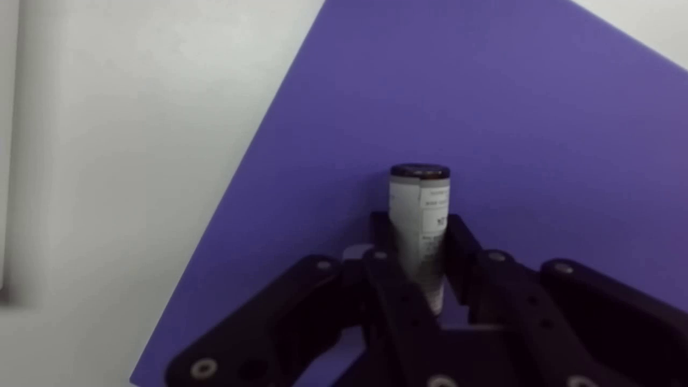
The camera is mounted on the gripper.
Say how much deeper point 12,318 sits than the bottle at pixel 421,207. (in meters)
Answer: 0.056 meters
the depth at point 346,30 (meters)?
Answer: 0.166 meters
Is point 425,105 more distant from the camera than 0.3 meters? True or false?
Answer: false
Say the depth of point 381,68. (in meters)
Answer: 0.167 meters
What's the depth of point 242,152 in this frame (meters)?
Answer: 0.180 meters
